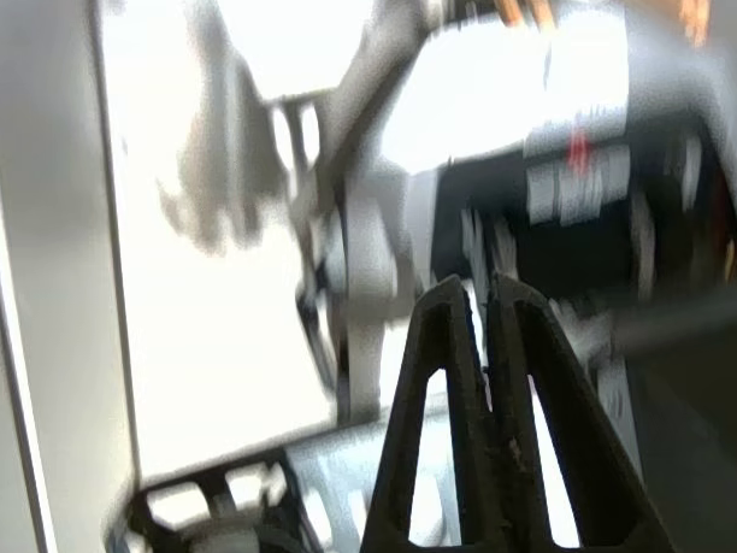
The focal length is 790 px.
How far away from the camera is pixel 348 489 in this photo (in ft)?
1.55

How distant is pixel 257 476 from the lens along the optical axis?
0.47 m

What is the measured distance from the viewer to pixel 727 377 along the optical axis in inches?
15.26

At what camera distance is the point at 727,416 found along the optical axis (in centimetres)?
35.7

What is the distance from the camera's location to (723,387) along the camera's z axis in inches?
15.03

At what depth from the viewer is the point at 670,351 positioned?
0.43 m
